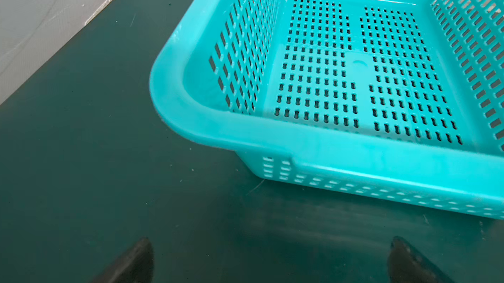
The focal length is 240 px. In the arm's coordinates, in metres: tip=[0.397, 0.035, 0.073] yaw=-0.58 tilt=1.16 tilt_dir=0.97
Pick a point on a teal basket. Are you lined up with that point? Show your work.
Teal basket: at (390, 54)
Spot straight below the gripper: (263, 282)
Error right in the picture ≈ 0.148 m
Error up in the picture ≈ 0.209 m
Picture right, in the arm's axes = (cos(yaw), sin(yaw)) = (cos(-0.58), sin(-0.58)) = (0.836, -0.548)
Picture up, in the arm's axes = (-sin(yaw), cos(yaw)) = (0.548, 0.836)
Move = error right * picture right + error up * picture up = 0.148 * (0.836, -0.548) + 0.209 * (0.548, 0.836) = (0.238, 0.094) m
New position = tip + move = (0.397, 0.035) + (0.238, 0.094) = (0.635, 0.129) m
Distance to move = sqrt(0.238^2 + 0.094^2) = 0.256 m
Lined up (within 0.02 m)? 0.256 >= 0.02, so no
